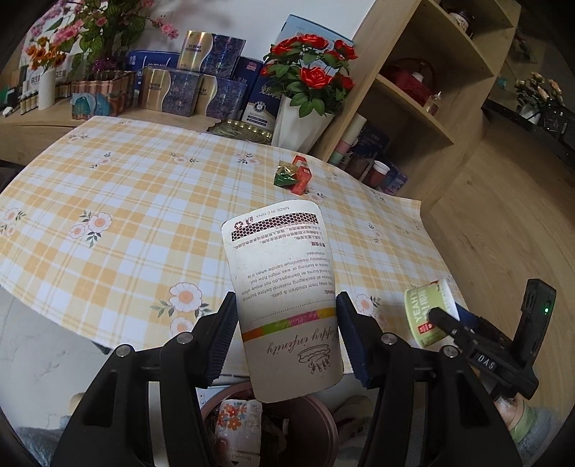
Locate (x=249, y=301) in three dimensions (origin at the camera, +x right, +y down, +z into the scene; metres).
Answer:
(-0.019, 0.033, 0.111)

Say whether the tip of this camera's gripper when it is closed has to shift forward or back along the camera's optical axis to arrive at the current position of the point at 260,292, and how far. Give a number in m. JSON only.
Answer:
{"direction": "back", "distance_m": 0.020}

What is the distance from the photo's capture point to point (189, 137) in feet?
1.604

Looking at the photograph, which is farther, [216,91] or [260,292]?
[216,91]

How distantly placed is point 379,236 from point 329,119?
15.17 inches

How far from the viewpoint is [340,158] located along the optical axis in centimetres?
70.3

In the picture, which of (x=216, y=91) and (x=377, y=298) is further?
(x=216, y=91)

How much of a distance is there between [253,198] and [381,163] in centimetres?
57.0

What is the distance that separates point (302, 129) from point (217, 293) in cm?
54.1

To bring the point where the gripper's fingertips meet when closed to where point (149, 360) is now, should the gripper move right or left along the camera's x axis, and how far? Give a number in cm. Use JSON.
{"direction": "left", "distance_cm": 5.3}

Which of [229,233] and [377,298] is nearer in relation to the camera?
[229,233]

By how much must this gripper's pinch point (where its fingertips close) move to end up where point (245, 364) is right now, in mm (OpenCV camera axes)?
(-42, 99, 75)

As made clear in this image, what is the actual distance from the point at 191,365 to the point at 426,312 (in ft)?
0.785

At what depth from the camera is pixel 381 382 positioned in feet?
0.197

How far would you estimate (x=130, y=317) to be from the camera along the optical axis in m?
0.182

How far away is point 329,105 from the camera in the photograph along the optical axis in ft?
1.826

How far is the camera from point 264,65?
0.616 m

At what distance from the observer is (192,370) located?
0.061 meters

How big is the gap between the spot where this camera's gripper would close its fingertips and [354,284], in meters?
0.262

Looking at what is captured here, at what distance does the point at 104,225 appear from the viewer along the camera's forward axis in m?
0.232

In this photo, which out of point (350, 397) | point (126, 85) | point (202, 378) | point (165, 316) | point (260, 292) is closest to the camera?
point (202, 378)

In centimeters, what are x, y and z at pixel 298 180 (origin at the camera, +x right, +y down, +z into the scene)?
(2.7, -12.5, 45.8)

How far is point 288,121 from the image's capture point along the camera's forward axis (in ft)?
1.943

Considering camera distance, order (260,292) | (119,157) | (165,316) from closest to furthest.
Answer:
(260,292), (165,316), (119,157)

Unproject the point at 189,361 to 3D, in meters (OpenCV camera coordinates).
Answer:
(-0.034, 0.044, 0.065)

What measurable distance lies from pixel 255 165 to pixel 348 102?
1.146ft

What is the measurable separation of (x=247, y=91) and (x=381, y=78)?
0.480 m
